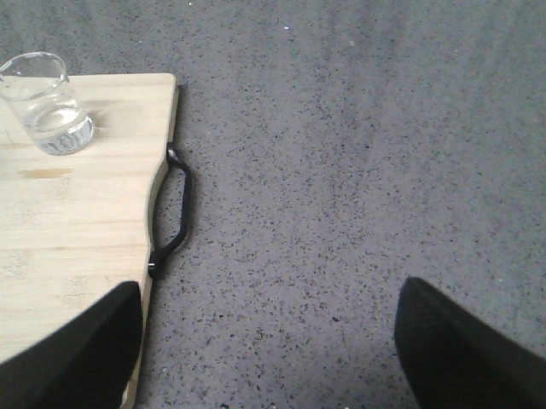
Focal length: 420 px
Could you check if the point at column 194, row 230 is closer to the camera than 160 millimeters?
No.

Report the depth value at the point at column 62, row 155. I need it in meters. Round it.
0.33 meters.

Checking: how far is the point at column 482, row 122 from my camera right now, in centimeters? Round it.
37 centimeters.

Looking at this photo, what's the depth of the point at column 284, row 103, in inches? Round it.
15 inches.

